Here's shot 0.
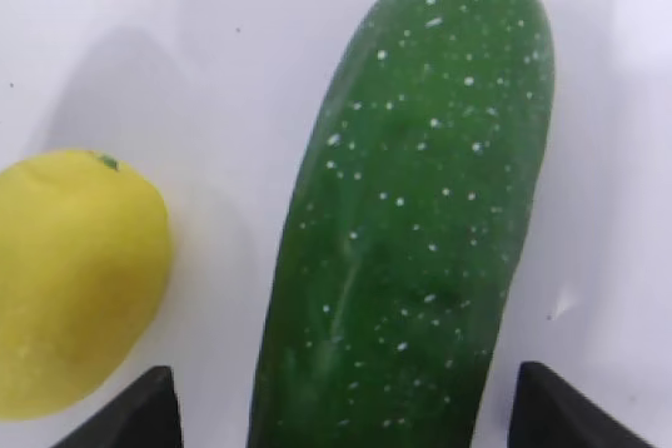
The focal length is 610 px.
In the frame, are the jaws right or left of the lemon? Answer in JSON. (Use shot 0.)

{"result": "right"}

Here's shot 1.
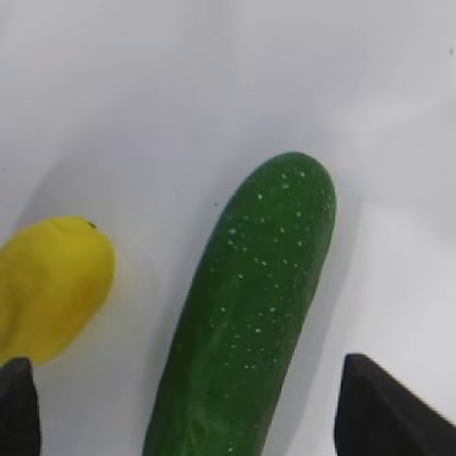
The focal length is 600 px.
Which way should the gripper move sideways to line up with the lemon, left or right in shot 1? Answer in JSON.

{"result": "left"}

